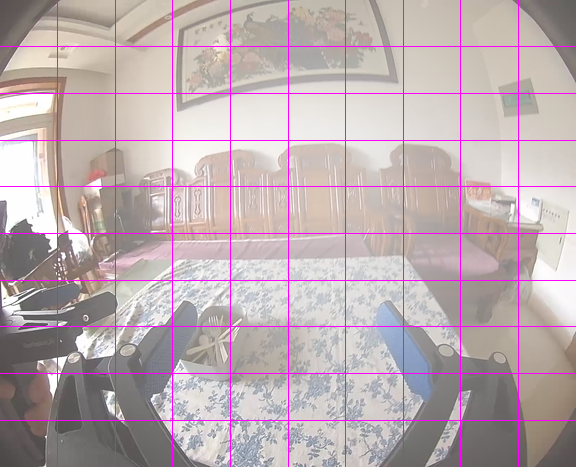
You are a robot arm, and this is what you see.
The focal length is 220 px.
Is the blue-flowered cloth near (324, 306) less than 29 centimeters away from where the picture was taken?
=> No.
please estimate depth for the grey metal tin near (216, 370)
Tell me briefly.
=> About 37.0 centimeters from the camera.
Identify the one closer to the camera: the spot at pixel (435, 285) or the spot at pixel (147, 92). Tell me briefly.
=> Looks like the spot at pixel (435, 285).
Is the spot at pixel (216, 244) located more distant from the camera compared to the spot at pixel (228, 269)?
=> Yes.
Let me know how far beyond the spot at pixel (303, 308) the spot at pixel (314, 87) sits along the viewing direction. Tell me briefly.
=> Close to 69.9 centimeters.
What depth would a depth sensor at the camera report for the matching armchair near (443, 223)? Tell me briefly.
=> It's roughly 131.7 centimeters from the lens.
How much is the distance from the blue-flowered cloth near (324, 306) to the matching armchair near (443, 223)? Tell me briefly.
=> roughly 128.4 centimeters
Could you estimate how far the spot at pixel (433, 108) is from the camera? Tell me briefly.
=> Roughly 117.1 centimeters.
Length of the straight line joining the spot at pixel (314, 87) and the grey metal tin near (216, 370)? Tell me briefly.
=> It comes to 171.1 centimeters.
